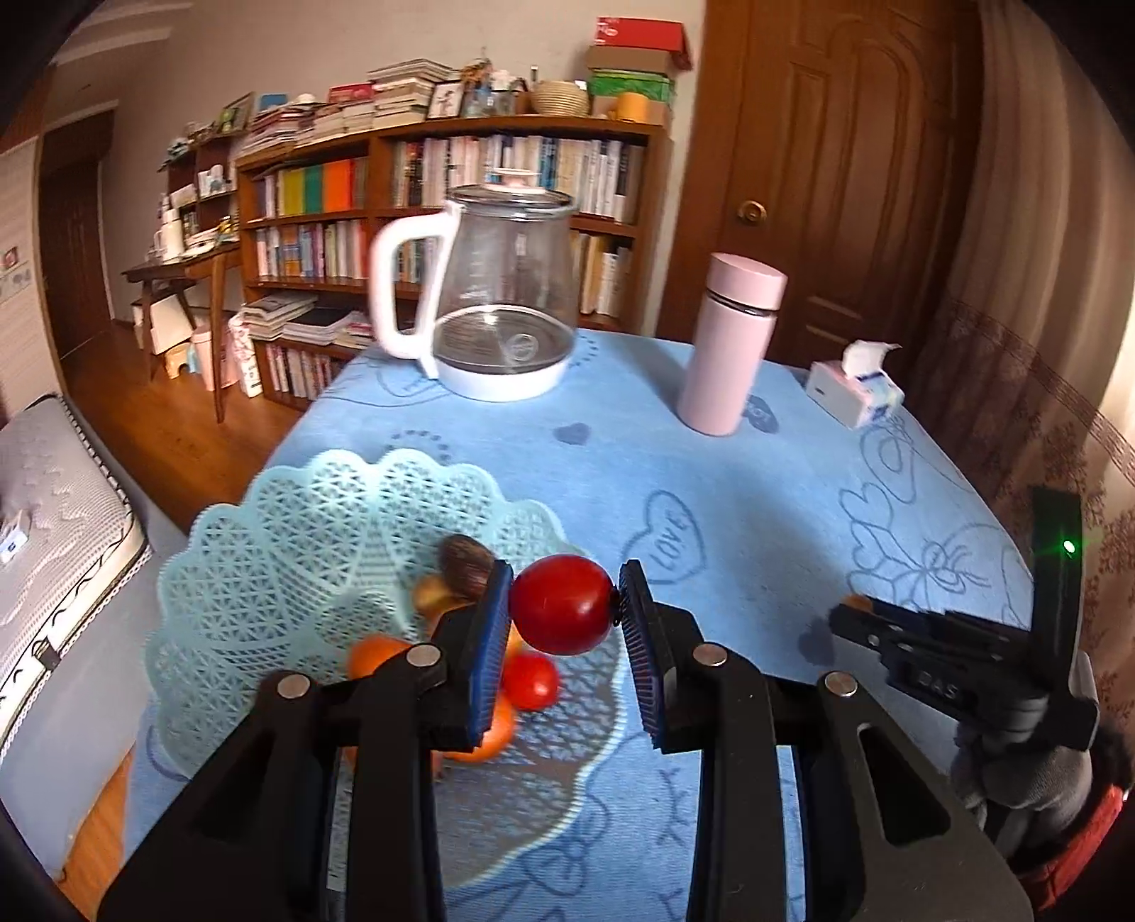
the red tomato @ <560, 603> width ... 3 centimetres
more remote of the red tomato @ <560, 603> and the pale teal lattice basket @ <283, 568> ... the pale teal lattice basket
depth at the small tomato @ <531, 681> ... 17 centimetres
